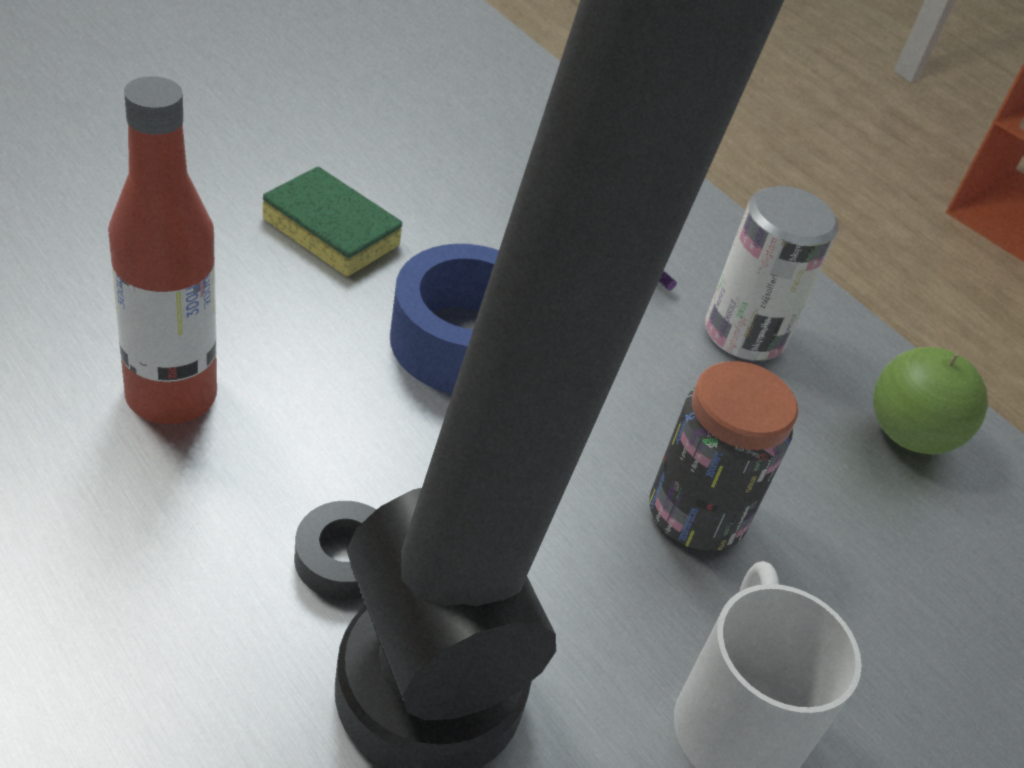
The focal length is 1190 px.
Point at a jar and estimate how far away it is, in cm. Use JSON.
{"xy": [723, 455], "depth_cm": 70.4}
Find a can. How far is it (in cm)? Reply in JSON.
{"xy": [770, 272], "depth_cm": 84.8}
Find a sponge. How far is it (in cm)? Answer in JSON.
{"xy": [332, 220], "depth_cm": 91.0}
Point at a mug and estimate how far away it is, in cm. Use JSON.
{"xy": [777, 663], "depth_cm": 69.0}
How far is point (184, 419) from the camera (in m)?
0.777
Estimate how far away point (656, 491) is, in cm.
77.2
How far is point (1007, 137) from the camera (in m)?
2.394
